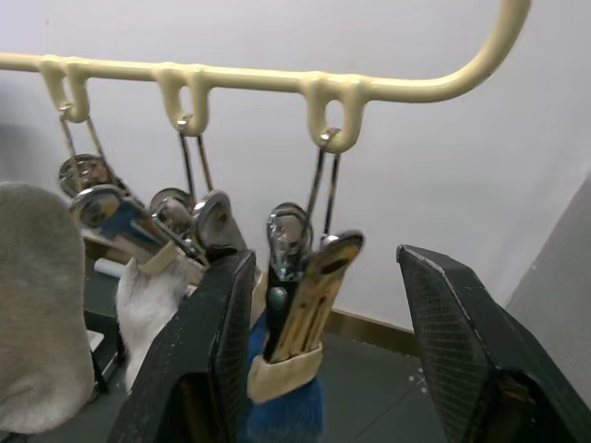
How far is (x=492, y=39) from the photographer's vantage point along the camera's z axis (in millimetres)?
123

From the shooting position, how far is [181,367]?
0.198ft

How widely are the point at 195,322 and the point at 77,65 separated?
7.15 inches

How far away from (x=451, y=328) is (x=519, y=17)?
0.11 m

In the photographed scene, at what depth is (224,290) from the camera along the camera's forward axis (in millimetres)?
76

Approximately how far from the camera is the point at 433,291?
8.2 cm

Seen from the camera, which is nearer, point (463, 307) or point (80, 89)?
point (463, 307)

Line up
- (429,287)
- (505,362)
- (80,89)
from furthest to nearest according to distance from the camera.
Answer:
(80,89)
(429,287)
(505,362)

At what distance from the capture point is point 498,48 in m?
0.12

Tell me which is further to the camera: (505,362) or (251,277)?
(251,277)

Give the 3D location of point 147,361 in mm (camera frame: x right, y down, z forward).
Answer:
(-27, 25, 64)

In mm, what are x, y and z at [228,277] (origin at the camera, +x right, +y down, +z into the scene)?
(-15, 13, 81)

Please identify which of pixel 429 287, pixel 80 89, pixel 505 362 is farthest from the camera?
pixel 80 89

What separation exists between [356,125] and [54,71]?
0.16 m

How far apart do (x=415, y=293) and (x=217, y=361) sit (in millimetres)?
55

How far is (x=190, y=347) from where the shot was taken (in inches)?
2.51

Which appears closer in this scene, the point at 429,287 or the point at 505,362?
the point at 505,362

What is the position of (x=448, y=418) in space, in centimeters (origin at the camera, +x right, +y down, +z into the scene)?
(3.0, 4.0, 7.1)

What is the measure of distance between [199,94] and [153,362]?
0.14m

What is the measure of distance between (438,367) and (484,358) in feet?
0.05

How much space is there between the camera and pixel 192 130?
18.4cm

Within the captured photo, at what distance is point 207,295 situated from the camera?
0.08 metres

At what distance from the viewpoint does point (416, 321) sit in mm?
92
